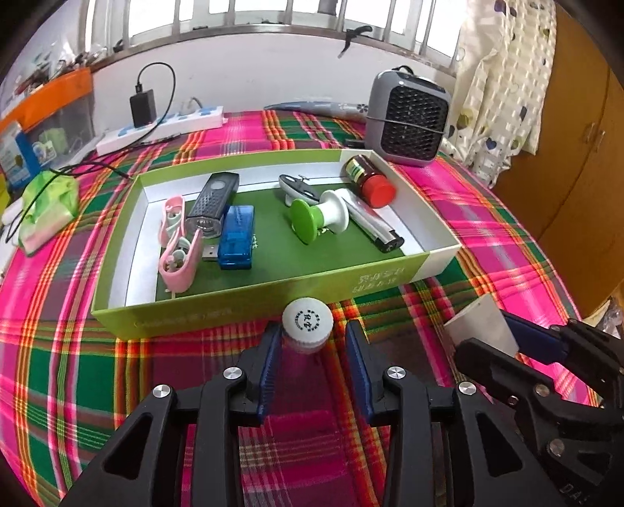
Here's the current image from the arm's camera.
Prompt: Pick the nearer of the red-capped jar at pixel column 371, row 181 and point column 303, row 388.
A: the red-capped jar at pixel column 371, row 181
B: point column 303, row 388
Response: B

Prompt: Pick the nearer of the green spool at pixel column 316, row 216 and the green-and-white box at pixel column 273, row 289.
A: the green-and-white box
B: the green spool
Response: A

Prompt: Pick the nearer of the black charger at pixel column 142, row 109 and point column 477, row 229.
A: the black charger at pixel column 142, row 109
B: point column 477, row 229
Response: B

Prompt: Pick the nearer of the grey fan heater at pixel column 410, row 116 and the white cap at pixel column 308, row 322.
A: the white cap
B: the grey fan heater
Response: A

Prompt: Pick the nearer of point column 131, row 183 and the lighter at pixel column 374, row 224.
A: the lighter at pixel column 374, row 224
B: point column 131, row 183
Response: A

Prompt: Pick the nearer of point column 188, row 414 and point column 173, row 346.
A: point column 173, row 346
B: point column 188, row 414
Response: B

